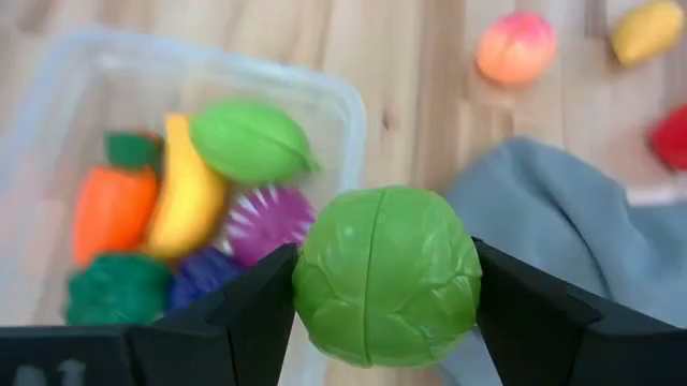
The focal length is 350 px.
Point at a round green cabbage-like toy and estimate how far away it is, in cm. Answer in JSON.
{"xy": [388, 273], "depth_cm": 7.8}
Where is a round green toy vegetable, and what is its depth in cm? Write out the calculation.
Position in the image: (249, 139)
Endpoints: (202, 157), (298, 125)
Size in pixels = √((298 - 202)² + (157 - 125)²) = 101 px
Physical size ≈ 5.7 cm
Distance = focal length · physical size / size in pixels = 350 · 5.7 / 101 = 19.8 cm
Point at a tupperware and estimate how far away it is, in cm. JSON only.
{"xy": [118, 78], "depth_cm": 24.7}
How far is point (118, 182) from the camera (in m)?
0.194
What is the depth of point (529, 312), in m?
0.073
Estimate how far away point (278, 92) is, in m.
0.214
